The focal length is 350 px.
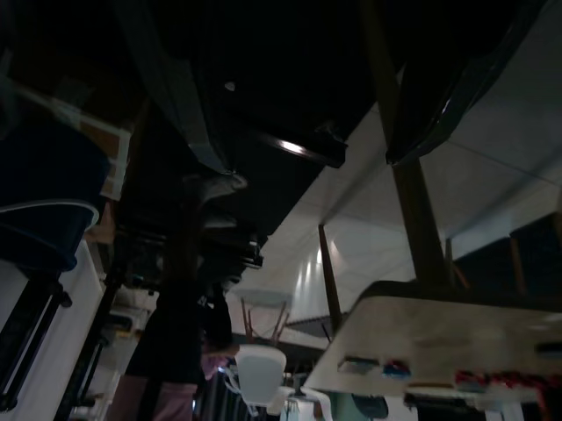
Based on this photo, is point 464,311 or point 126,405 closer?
point 464,311

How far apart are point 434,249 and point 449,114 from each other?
50.7 centimetres

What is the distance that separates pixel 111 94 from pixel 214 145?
94.7cm

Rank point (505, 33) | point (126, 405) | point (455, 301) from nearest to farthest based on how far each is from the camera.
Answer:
point (505, 33), point (455, 301), point (126, 405)

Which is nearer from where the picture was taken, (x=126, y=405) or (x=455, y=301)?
(x=455, y=301)

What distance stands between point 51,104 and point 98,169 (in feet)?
0.617

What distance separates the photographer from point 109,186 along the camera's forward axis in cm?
105.7

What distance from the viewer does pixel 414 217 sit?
559mm

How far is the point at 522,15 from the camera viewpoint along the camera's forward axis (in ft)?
0.202

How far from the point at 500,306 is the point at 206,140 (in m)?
0.522

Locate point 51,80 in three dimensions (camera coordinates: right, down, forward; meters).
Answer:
(-0.571, -0.318, 0.862)

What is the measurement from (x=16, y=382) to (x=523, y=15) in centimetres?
133.6

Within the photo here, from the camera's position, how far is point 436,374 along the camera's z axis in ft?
2.893

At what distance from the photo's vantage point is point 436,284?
1.657ft

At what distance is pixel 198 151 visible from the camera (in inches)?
3.53

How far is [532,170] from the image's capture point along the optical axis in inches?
51.66

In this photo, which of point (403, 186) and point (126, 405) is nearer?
point (403, 186)

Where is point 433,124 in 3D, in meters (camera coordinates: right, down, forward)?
(0.035, -0.019, 0.081)

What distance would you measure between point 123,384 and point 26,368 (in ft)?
0.941

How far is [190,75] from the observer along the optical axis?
68mm

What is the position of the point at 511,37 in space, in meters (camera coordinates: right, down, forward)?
(0.042, -0.032, 0.064)

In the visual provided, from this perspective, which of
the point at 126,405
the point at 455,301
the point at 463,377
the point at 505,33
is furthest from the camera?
the point at 126,405

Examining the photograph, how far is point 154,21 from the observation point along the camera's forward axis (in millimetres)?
62
